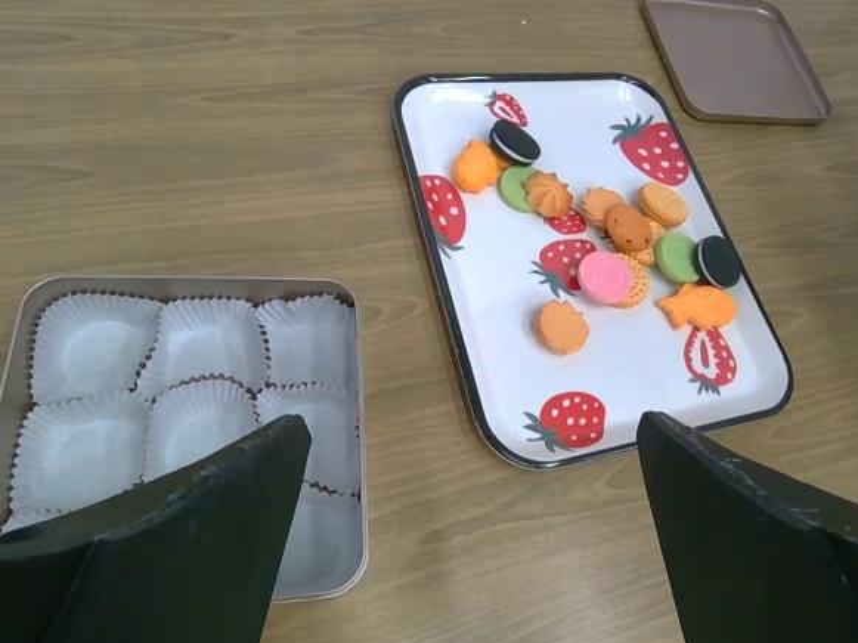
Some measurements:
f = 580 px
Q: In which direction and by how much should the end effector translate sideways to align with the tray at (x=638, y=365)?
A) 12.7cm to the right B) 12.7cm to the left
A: A
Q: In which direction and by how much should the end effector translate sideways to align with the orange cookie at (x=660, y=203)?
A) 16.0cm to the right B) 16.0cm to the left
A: A
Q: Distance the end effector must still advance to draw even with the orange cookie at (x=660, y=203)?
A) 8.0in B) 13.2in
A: B
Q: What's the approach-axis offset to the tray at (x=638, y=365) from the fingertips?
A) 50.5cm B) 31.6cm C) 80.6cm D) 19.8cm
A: D
